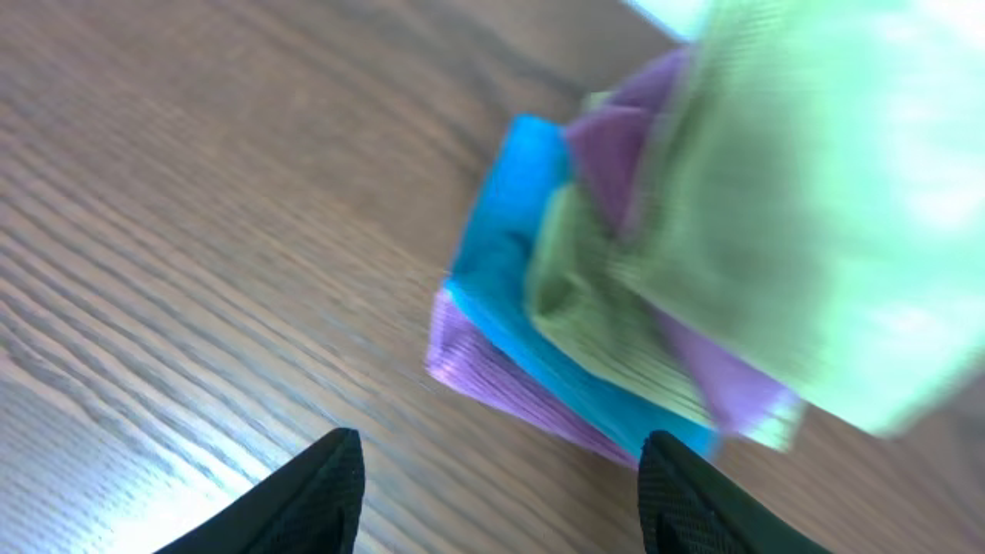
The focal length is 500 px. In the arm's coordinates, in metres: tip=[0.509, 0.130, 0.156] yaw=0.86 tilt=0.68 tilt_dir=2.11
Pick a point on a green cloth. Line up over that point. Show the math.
Green cloth: pixel (593, 317)
Where the gripper would land: (413, 402)
Offset right in the image ≈ 0.055 m
Offset up in the image ≈ 0.036 m
Image right, in the arm's axes = (cos(yaw), sin(yaw)) = (cos(0.86), sin(0.86)) = (0.652, 0.758)
Image up, in the arm's axes = (-sin(yaw), cos(yaw)) = (-0.758, 0.652)
Move = offset right * image right + offset up * image up = 0.055 * (0.652, 0.758) + 0.036 * (-0.758, 0.652) = (0.009, 0.065) m
Target = tip + move = (0.509, 0.130) + (0.009, 0.065) = (0.518, 0.195) m
Distance to move = sqrt(0.009^2 + 0.065^2) = 0.066 m
Lined up already (within 0.02 m)? 0.066 >= 0.02, so no
